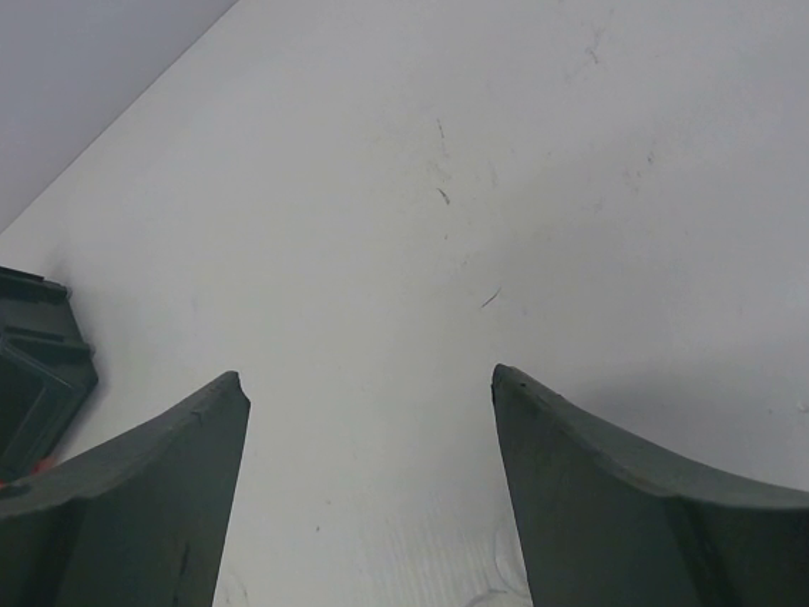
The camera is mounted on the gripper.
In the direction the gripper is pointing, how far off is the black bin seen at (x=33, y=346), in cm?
19.1 centimetres along the approach axis.
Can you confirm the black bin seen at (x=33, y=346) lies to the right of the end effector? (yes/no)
no
